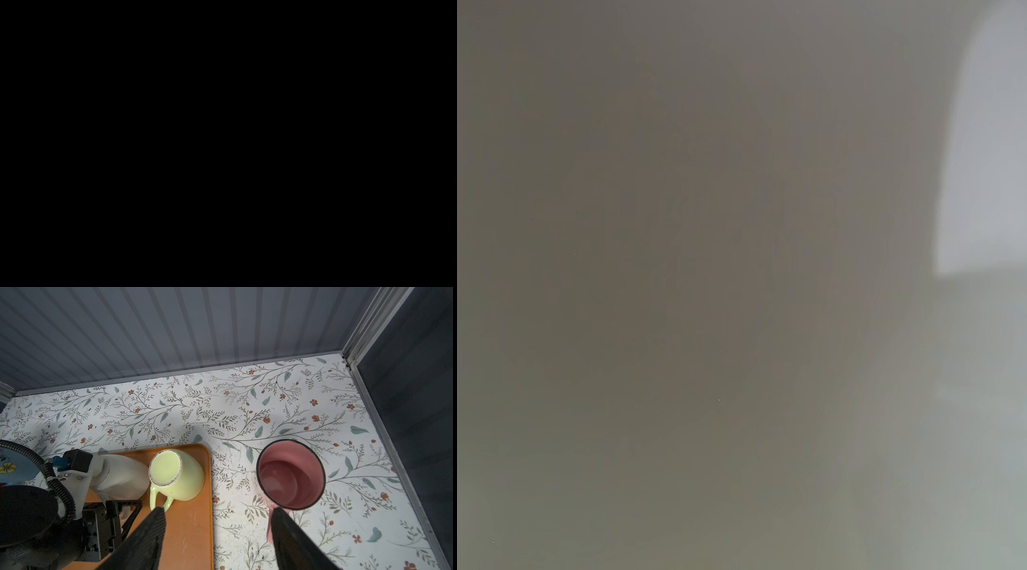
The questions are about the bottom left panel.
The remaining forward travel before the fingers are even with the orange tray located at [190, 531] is 12.2 cm.
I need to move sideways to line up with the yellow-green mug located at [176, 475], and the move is 6.9 cm to the left.
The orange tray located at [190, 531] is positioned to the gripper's left.
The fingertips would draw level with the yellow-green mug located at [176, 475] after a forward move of 12.5 cm.
